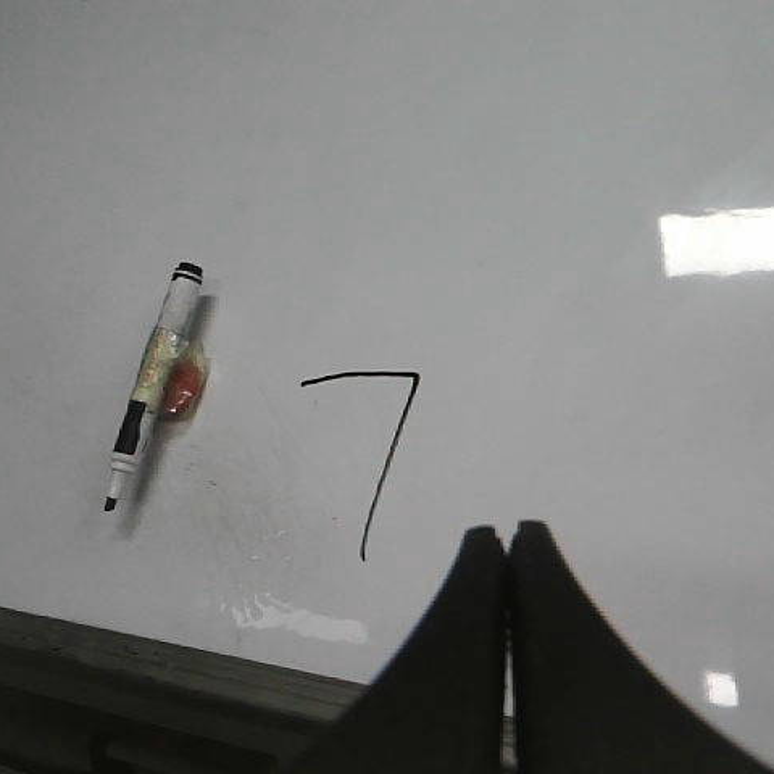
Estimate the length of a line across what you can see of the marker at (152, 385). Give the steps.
Physical span ~ 13.7 cm
Edge pixels: (108, 509), (196, 265)
Span in pixels = sqrt((196 - 108)**2 + (509 - 265)**2) = 259 px
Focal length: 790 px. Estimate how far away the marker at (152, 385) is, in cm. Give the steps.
Distance = focal length * physical span / span in pixels = 790 * 13.7 / 259 = 41.8 cm
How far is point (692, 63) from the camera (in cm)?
39.2
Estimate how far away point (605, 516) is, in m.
0.338
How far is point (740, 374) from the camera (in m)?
0.336
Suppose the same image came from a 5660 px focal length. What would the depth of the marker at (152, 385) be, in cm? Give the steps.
Distance = focal length * physical span / span in pixels = 5660 * 13.7 / 259 = 299.4 cm
